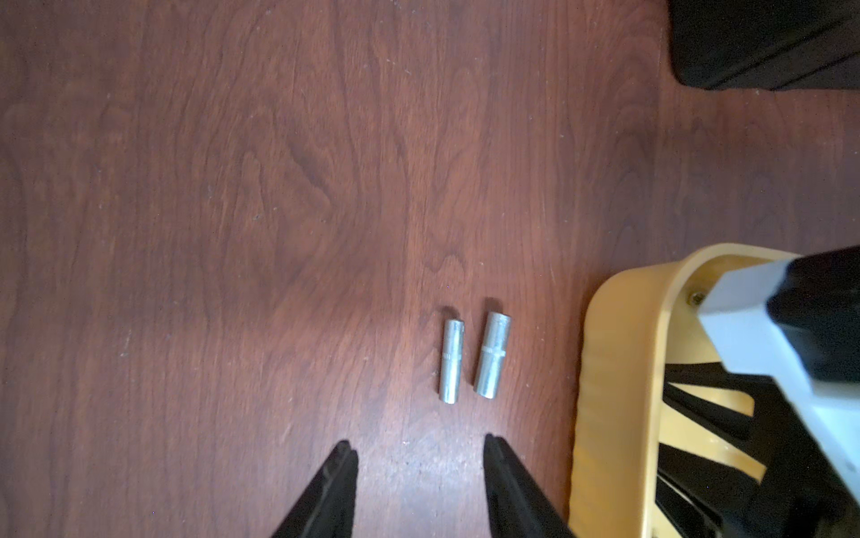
### whats the distance to the silver socket at pixel (494, 348) from the gripper fingers
Reply in plain English.
The distance separating the silver socket at pixel (494, 348) from the fingertips is 98 millimetres.

